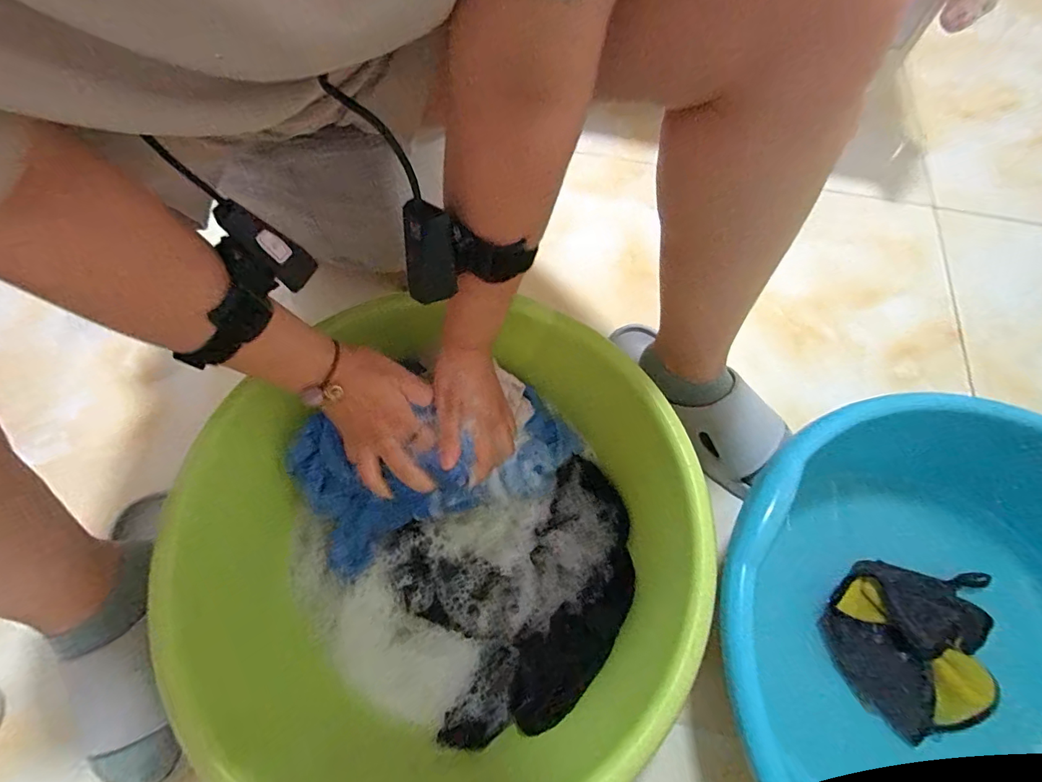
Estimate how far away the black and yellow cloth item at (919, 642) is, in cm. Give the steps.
Edge pixels: (910, 569), (910, 745)
True size ~ 17.9 cm
Size in pixels = 745 - 569 = 176 px
Focal length ~ 470 px
Depth = focal length * true size / size in pixels = 470 * 17.9 / 176 = 47.8 cm
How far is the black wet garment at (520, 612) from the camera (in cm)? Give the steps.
Edge pixels: (486, 505), (556, 725)
True size ~ 24.0 cm
Size in pixels = sqrt((556 - 486)**2 + (725 - 505)**2) = 231 px
Depth = focal length * true size / size in pixels = 470 * 24.0 / 231 = 48.8 cm
